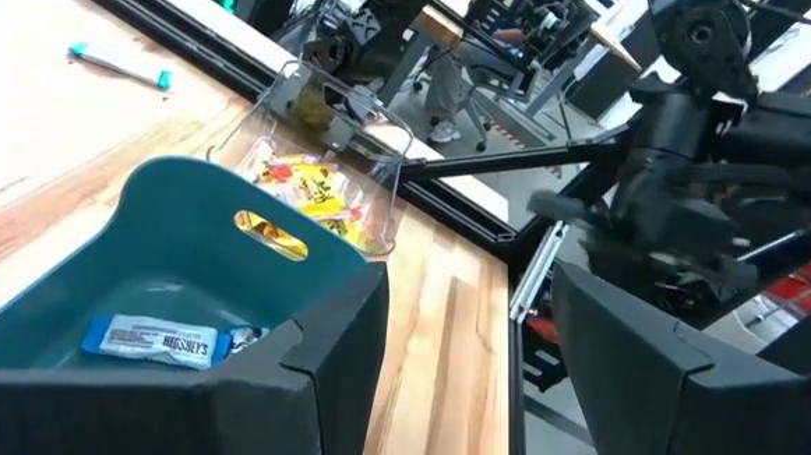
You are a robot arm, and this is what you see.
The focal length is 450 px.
(1) How much lateral travel brings the tool tip in line with the blue packet at [129, 337], in centimetres?
Solution: left by 22.4 cm
(2) How far forward must the end effector still travel before its fingertips draw even with the blue packet at [129, 337], in centimetres?
Solution: ~16.5 cm
